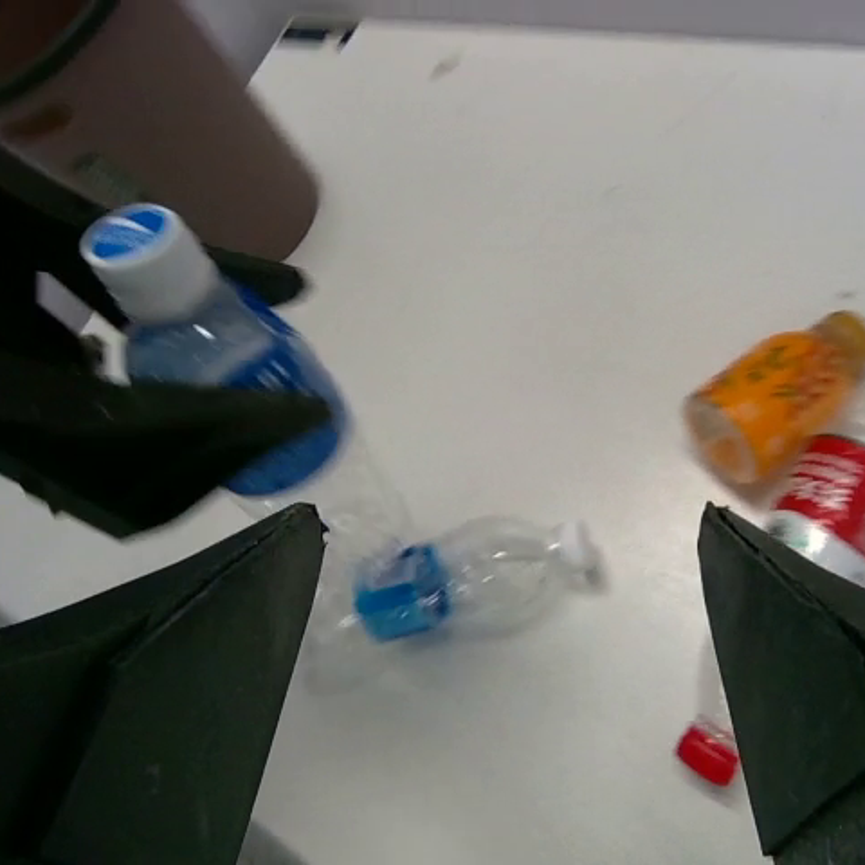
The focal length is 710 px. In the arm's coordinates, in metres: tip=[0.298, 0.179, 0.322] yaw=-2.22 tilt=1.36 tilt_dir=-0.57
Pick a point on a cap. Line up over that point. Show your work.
Cap: pixel (145, 253)
Going straight down, the gripper lands at: (703, 695)
Gap right in the image: about -0.114 m
Gap up in the image: about 0.092 m
Image right, in the arm's axes = (cos(yaw), sin(yaw)) = (cos(-2.22), sin(-2.22)) = (-0.605, -0.797)
Image up, in the arm's axes = (-sin(yaw), cos(yaw)) = (0.797, -0.605)
Move = gap right * image right + gap up * image up = -0.114 * (-0.605, -0.797) + 0.092 * (0.797, -0.605) = (0.142, 0.035) m
Target = tip + move = (0.298, 0.179) + (0.142, 0.035) = (0.440, 0.214) m
Length of the move = sqrt(0.142^2 + 0.035^2) = 0.146 m
Lined up already (within 0.02 m)? 0.146 >= 0.02, so no
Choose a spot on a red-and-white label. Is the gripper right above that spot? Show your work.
Red-and-white label: pixel (849, 494)
Going straight down, the gripper lands at: (703, 695)
Gap right in the image: about 0.091 m
Gap up in the image: about 0.090 m
Image right, in the arm's axes = (cos(yaw), sin(yaw)) = (cos(-2.22), sin(-2.22)) = (-0.605, -0.797)
Image up, in the arm's axes = (-sin(yaw), cos(yaw)) = (0.797, -0.605)
Move = gap right * image right + gap up * image up = 0.091 * (-0.605, -0.797) + 0.090 * (0.797, -0.605) = (0.017, -0.127) m
Target = tip + move = (0.298, 0.179) + (0.017, -0.127) = (0.315, 0.052) m
Length of the move = sqrt(0.017^2 + (-0.127)^2) = 0.128 m
Lined up (within 0.02 m)? 0.128 >= 0.02, so no
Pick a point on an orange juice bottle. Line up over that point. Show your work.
Orange juice bottle: pixel (752, 415)
Going straight down, the gripper lands at: (703, 695)
Gap right in the image: about 0.049 m
Gap up in the image: about 0.137 m
Image right, in the arm's axes = (cos(yaw), sin(yaw)) = (cos(-2.22), sin(-2.22)) = (-0.605, -0.797)
Image up, in the arm's axes = (-sin(yaw), cos(yaw)) = (0.797, -0.605)
Move = gap right * image right + gap up * image up = 0.049 * (-0.605, -0.797) + 0.137 * (0.797, -0.605) = (0.080, -0.122) m
Target = tip + move = (0.298, 0.179) + (0.080, -0.122) = (0.378, 0.057) m
Length of the move = sqrt(0.080^2 + (-0.122)^2) = 0.146 m
Lined up already (within 0.02 m)? 0.146 >= 0.02, so no
